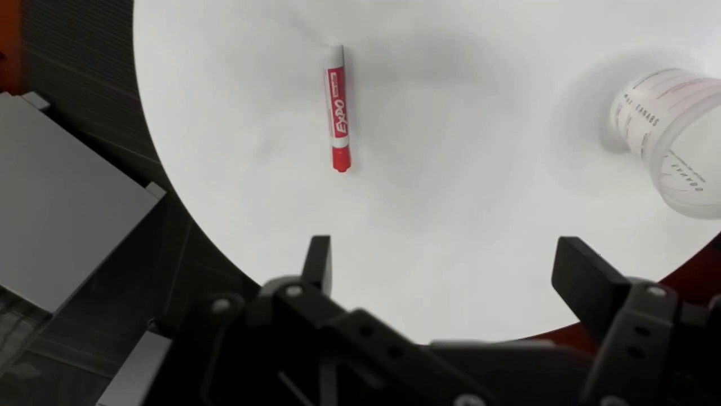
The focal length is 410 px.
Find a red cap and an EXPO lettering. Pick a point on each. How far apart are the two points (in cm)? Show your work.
Red cap: at (340, 159), depth ~ 41.2 cm
EXPO lettering: at (339, 117), depth ~ 38.8 cm
Gap across the image ~ 3.7 cm
Depth gap = 41.2 - 38.8 = 2.4 cm
Straight-line distance = sqrt(gap across the image**2 + depth gap**2) = sqrt(3.7**2 + 2.4**2) = 4.4 cm
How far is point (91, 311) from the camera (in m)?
1.72
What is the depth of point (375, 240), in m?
0.49
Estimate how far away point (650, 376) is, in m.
0.08
